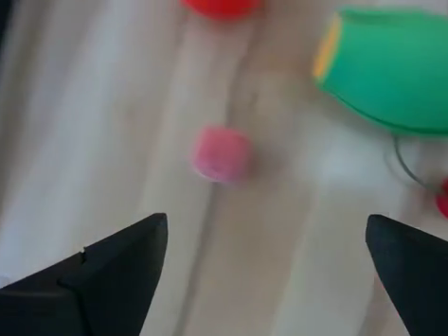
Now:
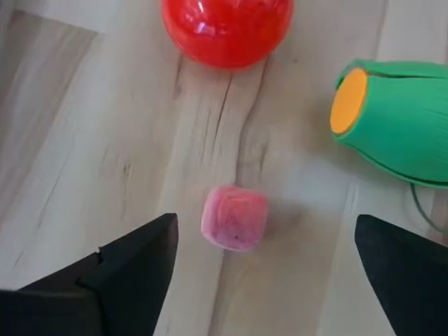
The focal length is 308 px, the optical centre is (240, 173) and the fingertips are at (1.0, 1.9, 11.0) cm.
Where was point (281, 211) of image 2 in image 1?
[267, 155]
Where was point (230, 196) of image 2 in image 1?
[217, 137]
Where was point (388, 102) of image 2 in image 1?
[364, 48]
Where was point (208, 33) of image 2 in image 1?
out of view
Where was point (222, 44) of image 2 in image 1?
out of view
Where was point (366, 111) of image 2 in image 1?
[340, 58]
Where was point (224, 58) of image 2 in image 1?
[221, 8]
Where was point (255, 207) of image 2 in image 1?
[237, 146]
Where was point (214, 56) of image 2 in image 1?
[211, 6]
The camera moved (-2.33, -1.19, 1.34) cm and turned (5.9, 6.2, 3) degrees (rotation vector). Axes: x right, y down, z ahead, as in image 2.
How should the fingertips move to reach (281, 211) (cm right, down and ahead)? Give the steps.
Match in image 1: (267, 155)
Lens distortion: small
Without the rotation = (267, 155) rotated by (-5.9, -6.2, -3) degrees = (233, 186)
Shift in x = 233 - 281 = -48 px
Pixels from centre = 233 - 240 = -7 px
Depth = (focal length * move right - pixels from centre * move ahead) / shift = (308 * (-2.33) - (-7) * 1.34) / (-48) = (-717.64 - (-9.38)) / (-48) = -708.26 / (-48) = 14.8 cm
Right of the camera = (x - centre x) * depth / focal length = (281 - 240) * 14.8 / 308 = 2.0 cm
Down from the camera = (y - centre y) * depth / focal length = (211 - 173) * 14.8 / 308 = 1.8 cm
Offset = (right, down, depth) - fingertips = (2.0, 1.8, 14.8) - (1.0, 1.9, 11.0) = (1.0, -0.1, 3.8) cm
Between the fingers? no
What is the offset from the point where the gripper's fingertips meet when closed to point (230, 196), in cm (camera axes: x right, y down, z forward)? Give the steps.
Match in image 1: (217, 137)
Lens distortion: small
Without the rotation = (217, 137) rotated by (-5.9, -6.2, -3) degrees = (182, 171)
Shift in x = 182 - 230 = -48 px
Pixels from centre = 182 - 240 = -58 px
Depth = (focal length * move right - pixels from centre * move ahead) / shift = (308 * (-2.33) - (-58) * 1.34) / (-48) = (-717.64 - (-77.72)) / (-48) = -639.92 / (-48) = 13.3 cm
Right of the camera = (x - centre x) * depth / focal length = (230 - 240) * 13.3 / 308 = -0.4 cm
Down from the camera = (y - centre y) * depth / focal length = (196 - 173) * 13.3 / 308 = 1.0 cm
Offset = (right, down, depth) - fingertips = (-0.4, 1.0, 13.3) - (1.0, 1.9, 11.0) = (-1.4, -0.9, 2.3) cm
Between the fingers? no
